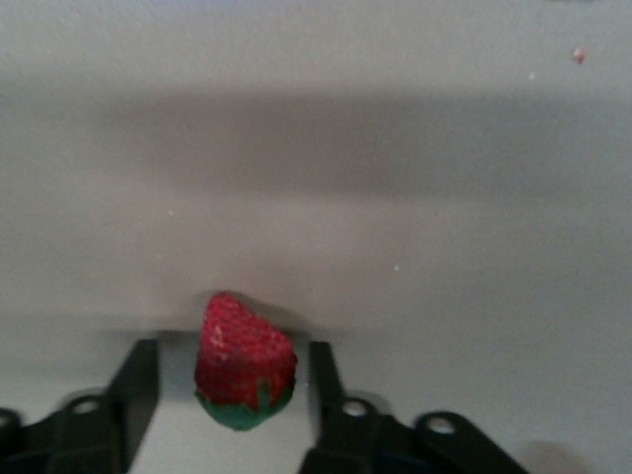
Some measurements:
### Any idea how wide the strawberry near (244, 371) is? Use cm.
2.9 cm or so.

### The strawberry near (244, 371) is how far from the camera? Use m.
It's 0.137 m away.

